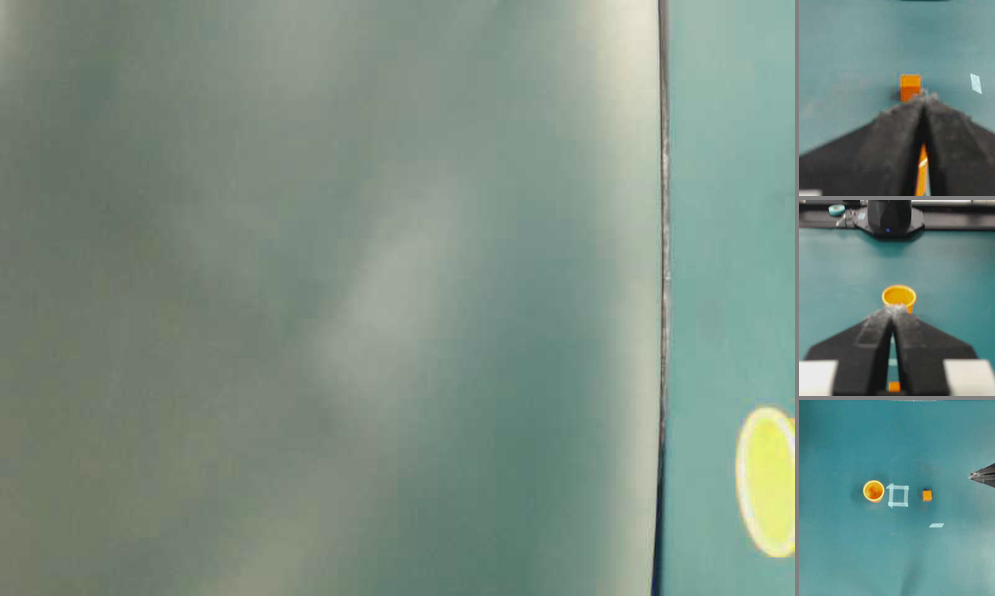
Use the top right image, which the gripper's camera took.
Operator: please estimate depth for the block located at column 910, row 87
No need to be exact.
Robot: 0.57 metres.
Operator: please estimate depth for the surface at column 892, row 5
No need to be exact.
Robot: 0.83 metres.
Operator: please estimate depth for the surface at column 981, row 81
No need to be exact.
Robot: 0.63 metres.
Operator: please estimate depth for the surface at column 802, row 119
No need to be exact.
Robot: 0.56 metres.
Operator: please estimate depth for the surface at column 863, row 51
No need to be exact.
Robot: 0.70 metres.
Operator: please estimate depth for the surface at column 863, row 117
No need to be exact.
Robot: 0.56 metres.
